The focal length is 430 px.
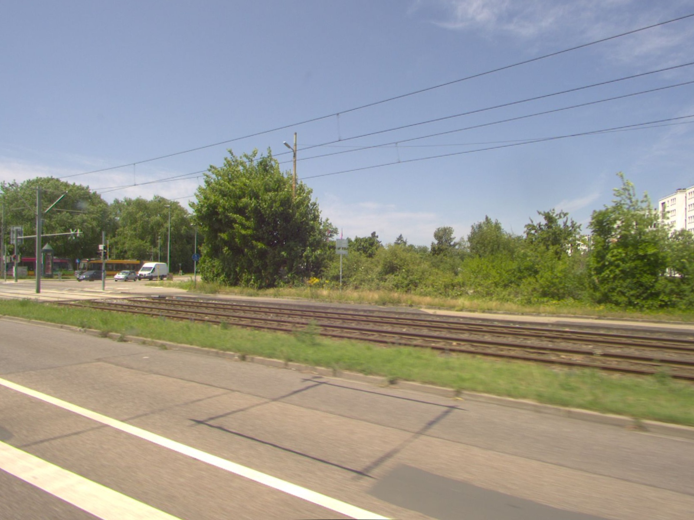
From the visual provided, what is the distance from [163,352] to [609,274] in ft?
59.8

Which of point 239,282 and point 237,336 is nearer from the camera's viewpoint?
point 237,336

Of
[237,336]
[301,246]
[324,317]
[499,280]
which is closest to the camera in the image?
[237,336]

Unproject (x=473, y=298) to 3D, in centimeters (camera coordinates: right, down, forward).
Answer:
(640, 189, 2165)

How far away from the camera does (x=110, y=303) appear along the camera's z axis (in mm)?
21554

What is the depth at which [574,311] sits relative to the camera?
1855 cm

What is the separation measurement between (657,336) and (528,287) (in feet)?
28.6

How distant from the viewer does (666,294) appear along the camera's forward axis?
57.2 ft

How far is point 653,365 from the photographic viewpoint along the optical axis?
8.39 metres

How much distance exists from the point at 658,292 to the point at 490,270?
803 cm

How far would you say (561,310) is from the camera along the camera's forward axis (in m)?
18.9

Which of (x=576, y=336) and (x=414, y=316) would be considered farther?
(x=414, y=316)

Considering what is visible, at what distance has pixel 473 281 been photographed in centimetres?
2417

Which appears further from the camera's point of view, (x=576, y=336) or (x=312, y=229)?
(x=312, y=229)

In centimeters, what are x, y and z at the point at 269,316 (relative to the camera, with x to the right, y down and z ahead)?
(-303, 213, 1646)

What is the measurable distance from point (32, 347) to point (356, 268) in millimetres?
21001

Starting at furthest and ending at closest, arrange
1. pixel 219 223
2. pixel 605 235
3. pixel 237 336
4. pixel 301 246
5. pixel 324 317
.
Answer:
pixel 219 223
pixel 301 246
pixel 605 235
pixel 324 317
pixel 237 336

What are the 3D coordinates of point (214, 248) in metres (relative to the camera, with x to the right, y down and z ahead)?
(-11.09, -0.97, 35.52)

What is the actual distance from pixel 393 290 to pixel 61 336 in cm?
1736

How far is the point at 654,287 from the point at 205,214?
91.9ft

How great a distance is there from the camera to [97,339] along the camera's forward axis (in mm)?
9686

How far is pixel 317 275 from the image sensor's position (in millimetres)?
33726

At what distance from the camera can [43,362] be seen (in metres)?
7.05
